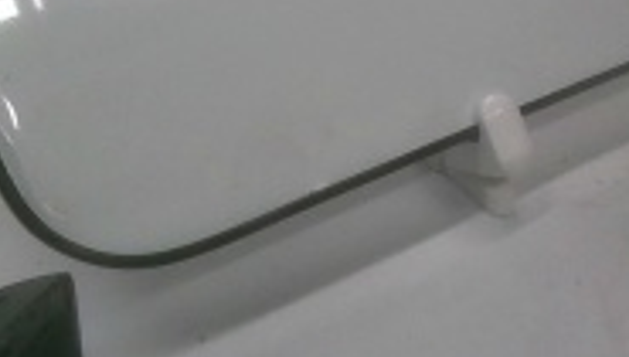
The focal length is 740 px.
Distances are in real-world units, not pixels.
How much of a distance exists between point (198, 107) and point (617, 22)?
131 mm

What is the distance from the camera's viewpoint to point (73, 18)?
0.165 m

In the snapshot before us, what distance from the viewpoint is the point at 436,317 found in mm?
186

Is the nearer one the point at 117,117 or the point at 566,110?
the point at 117,117

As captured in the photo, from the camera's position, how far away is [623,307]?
18.7 centimetres

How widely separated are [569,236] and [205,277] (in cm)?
10.3

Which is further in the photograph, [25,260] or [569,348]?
[25,260]

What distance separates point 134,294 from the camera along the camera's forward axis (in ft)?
0.636

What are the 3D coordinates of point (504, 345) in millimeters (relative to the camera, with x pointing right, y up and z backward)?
(47, -41, -179)

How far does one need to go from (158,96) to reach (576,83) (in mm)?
121

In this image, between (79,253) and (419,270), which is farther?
(419,270)

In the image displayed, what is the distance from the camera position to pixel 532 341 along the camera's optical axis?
18.0 cm

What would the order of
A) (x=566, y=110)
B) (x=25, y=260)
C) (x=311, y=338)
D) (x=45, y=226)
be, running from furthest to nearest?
1. (x=566, y=110)
2. (x=25, y=260)
3. (x=311, y=338)
4. (x=45, y=226)

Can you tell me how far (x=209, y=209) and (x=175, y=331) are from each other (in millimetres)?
35

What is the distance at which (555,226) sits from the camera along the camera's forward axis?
211 mm

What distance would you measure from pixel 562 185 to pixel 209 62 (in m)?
0.116

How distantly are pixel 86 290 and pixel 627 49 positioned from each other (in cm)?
17.2

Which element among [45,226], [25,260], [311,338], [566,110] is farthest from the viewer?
[566,110]

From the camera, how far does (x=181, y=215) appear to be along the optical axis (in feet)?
0.557

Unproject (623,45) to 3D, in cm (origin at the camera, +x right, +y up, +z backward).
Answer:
(9.3, 4.0, -22.5)

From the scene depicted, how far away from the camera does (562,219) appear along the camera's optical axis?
0.700 ft

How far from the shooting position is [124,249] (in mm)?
164

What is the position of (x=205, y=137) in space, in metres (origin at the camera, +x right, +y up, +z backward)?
(-0.025, 0.009, -0.173)
